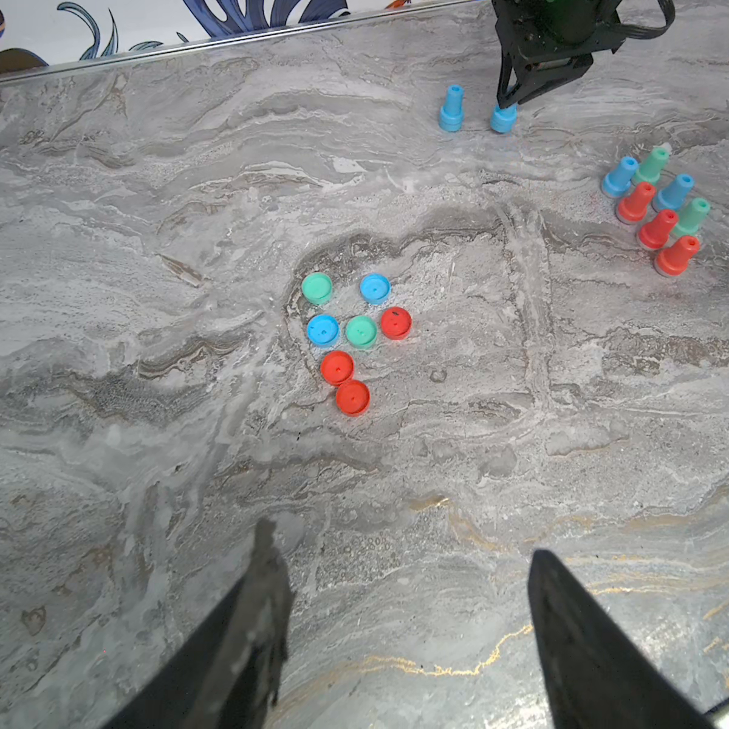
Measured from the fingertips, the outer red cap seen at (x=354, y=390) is 22.9 cm away.
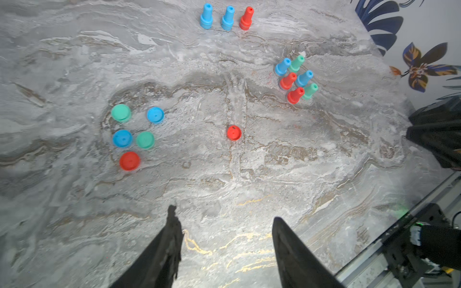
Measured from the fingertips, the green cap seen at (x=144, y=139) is 20.6 cm away.
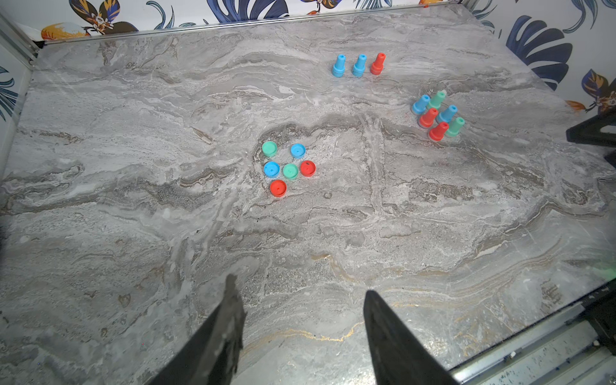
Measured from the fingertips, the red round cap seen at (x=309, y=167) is 28.6 cm away.
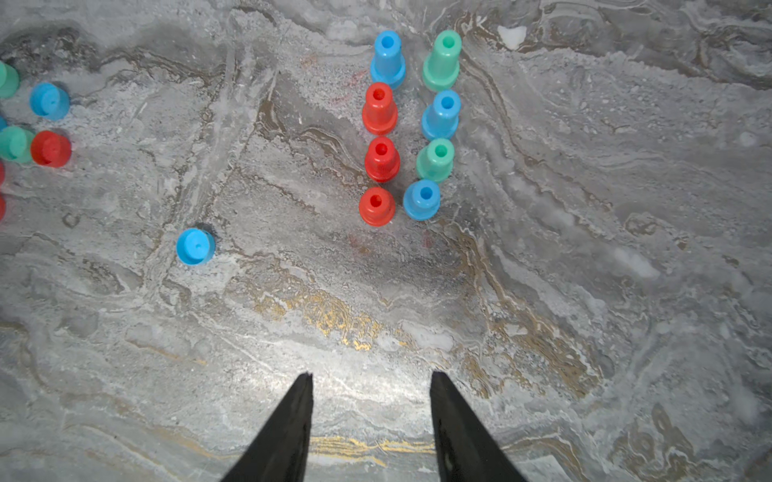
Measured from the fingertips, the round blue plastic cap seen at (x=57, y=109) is 31.6 cm away.
